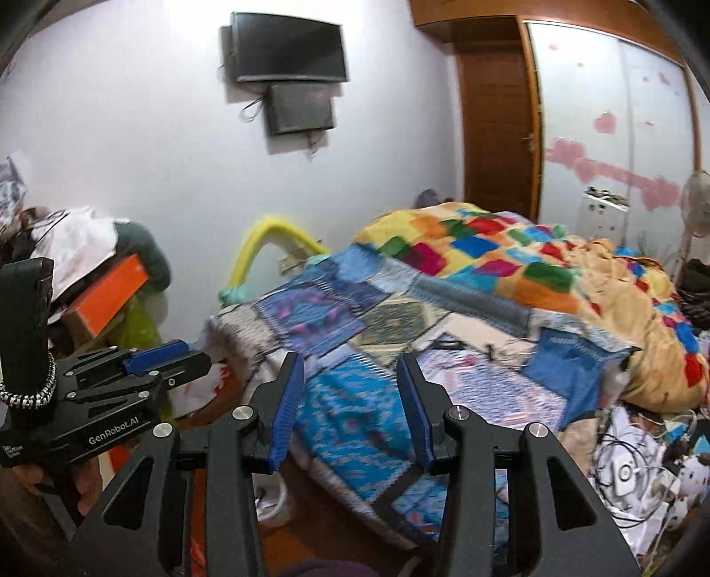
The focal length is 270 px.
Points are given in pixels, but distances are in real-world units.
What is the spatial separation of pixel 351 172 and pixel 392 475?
1.680 m

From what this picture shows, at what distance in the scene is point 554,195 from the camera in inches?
61.46

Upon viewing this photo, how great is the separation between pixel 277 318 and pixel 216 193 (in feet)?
2.733

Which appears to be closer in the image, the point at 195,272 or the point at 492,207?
the point at 195,272

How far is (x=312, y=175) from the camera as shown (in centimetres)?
146.0

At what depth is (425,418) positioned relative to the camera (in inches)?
3.06

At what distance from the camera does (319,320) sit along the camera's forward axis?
0.640m

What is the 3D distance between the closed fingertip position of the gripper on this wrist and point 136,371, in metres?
0.157

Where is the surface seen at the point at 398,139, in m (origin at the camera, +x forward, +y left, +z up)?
(1.871, -0.409, 1.203)

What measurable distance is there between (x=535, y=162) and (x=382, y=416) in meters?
2.161

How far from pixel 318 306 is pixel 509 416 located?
0.505 m

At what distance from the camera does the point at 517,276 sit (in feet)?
2.032

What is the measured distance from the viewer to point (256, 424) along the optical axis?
0.247 feet

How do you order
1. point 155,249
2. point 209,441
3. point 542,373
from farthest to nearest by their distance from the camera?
1. point 155,249
2. point 542,373
3. point 209,441

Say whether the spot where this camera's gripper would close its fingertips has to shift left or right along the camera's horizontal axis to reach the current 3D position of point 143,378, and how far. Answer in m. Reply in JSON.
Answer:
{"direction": "left", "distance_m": 0.122}

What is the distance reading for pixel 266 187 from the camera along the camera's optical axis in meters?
1.292

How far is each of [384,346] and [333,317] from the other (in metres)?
0.153

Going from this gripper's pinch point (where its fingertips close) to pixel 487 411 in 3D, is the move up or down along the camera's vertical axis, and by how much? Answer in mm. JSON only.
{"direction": "down", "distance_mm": 164}

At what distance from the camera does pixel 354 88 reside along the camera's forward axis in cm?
141.6

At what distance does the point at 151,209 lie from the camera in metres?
0.920

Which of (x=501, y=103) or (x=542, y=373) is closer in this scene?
(x=542, y=373)

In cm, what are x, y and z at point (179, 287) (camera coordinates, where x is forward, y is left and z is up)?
(112.2, 78.6, 3.1)

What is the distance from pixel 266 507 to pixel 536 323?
2.991 ft

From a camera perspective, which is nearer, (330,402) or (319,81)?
(330,402)

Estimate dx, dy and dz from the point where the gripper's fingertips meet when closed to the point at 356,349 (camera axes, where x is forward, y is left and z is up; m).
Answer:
(0.454, -0.021, -0.082)

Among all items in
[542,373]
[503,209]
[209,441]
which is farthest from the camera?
[503,209]

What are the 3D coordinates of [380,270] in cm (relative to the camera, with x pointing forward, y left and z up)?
(94.1, -11.6, 8.2)
